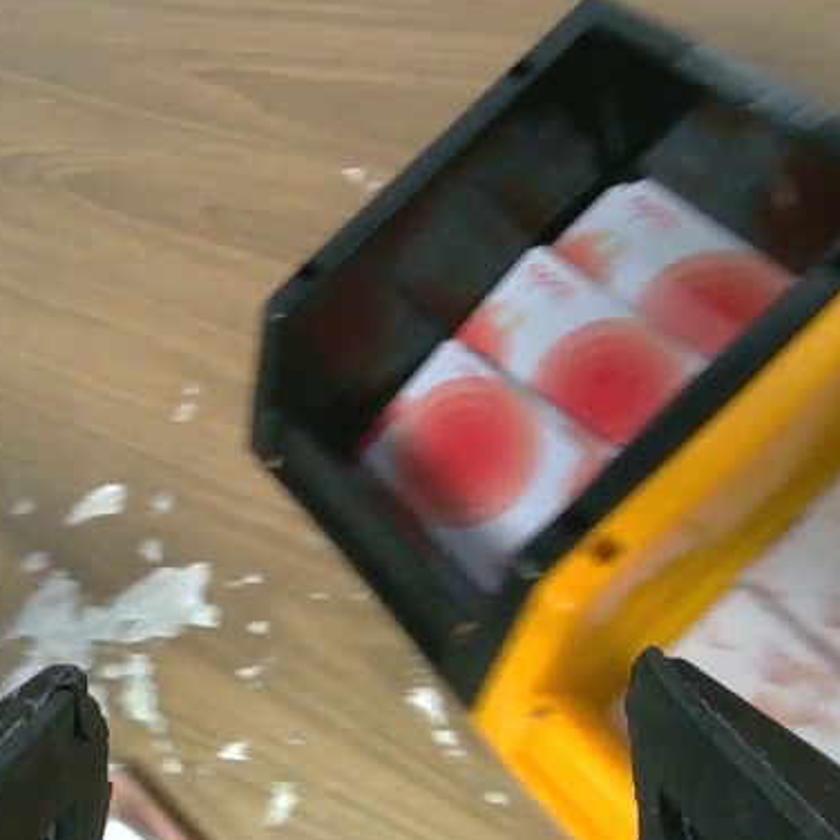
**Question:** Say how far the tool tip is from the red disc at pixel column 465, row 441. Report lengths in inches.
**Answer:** 8.2

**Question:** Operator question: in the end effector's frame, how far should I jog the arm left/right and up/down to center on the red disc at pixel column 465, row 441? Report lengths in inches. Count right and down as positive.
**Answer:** (1.4, 2.8)

